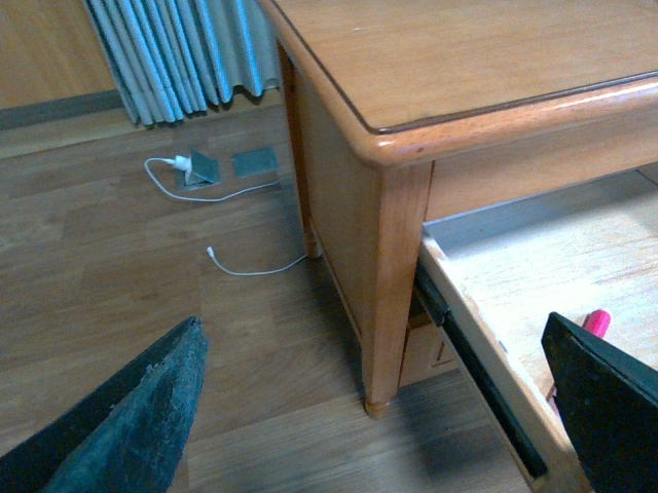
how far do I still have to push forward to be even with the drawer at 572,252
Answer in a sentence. Along the tool axis, the drawer at 572,252 sits beyond the tool tip by 297 millimeters.
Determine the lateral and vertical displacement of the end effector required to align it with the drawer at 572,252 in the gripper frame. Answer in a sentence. The alignment correction needed for the drawer at 572,252 in the gripper frame is 250 millimeters to the right and 147 millimeters down.
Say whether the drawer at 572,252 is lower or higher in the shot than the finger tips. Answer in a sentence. In the shot, the drawer at 572,252 appears higher than the finger tips.
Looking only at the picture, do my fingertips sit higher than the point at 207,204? No.
